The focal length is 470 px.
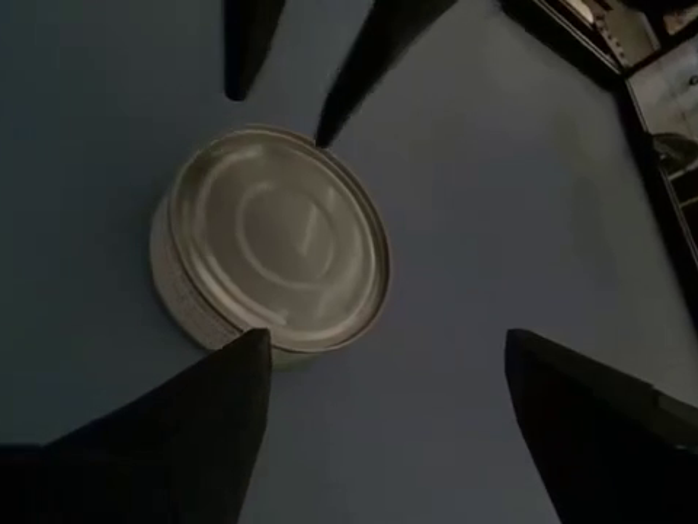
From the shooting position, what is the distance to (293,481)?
6.50 inches

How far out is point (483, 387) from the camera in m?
0.242

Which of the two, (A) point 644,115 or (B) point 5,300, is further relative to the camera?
(A) point 644,115

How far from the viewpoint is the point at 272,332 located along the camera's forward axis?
14.8cm

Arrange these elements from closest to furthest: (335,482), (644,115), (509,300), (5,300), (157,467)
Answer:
(157,467) → (5,300) → (335,482) → (509,300) → (644,115)

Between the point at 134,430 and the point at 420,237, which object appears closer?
the point at 134,430

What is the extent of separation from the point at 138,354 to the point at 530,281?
0.242 meters

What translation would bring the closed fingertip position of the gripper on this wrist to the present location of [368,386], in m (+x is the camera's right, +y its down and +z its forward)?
(-0.001, 0.033, 0.091)

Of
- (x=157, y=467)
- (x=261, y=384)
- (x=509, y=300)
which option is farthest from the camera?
(x=509, y=300)

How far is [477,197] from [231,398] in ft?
0.857

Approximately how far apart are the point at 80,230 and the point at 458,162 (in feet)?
0.755

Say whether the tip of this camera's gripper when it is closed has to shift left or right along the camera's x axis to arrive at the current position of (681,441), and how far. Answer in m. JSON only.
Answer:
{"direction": "right", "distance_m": 0.032}

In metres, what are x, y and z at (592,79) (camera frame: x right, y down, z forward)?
(0.287, -0.215, 0.559)

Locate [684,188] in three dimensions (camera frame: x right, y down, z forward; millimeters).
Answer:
(1509, -330, 2132)

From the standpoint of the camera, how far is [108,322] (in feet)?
0.490

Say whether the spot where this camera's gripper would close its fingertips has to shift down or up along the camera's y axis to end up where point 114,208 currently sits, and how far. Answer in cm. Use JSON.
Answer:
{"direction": "up", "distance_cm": 3.8}

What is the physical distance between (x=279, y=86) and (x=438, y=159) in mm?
111

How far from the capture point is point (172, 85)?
20.0cm

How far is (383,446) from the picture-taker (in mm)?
193

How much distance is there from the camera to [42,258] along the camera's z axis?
5.72 inches

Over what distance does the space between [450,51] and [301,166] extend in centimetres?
24.4

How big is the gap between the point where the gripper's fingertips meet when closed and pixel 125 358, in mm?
90

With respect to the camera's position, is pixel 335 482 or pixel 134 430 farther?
pixel 335 482

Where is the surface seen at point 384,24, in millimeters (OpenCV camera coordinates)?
(9, -63, 125)

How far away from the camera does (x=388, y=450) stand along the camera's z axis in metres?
0.194

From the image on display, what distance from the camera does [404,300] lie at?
232 mm

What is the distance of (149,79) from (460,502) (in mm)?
223
